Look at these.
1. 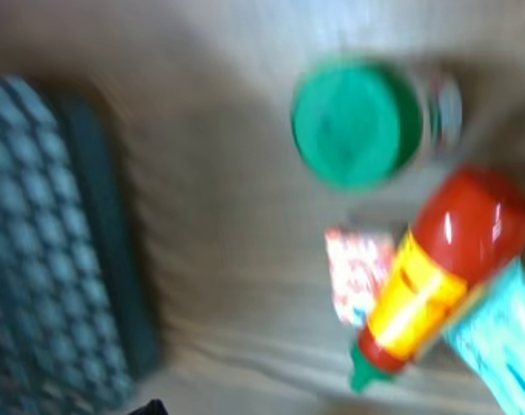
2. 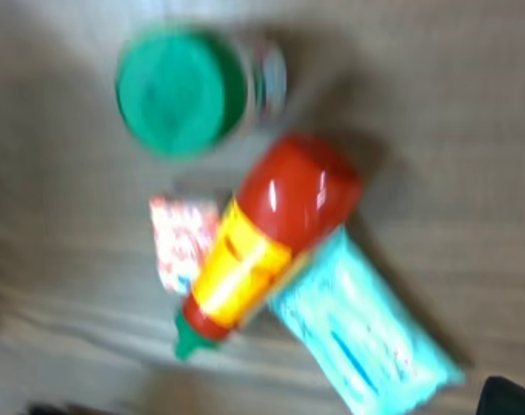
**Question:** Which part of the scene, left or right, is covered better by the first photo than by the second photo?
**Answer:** Left

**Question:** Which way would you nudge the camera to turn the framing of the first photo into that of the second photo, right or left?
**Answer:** Right

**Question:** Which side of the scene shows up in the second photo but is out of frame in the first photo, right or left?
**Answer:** Right

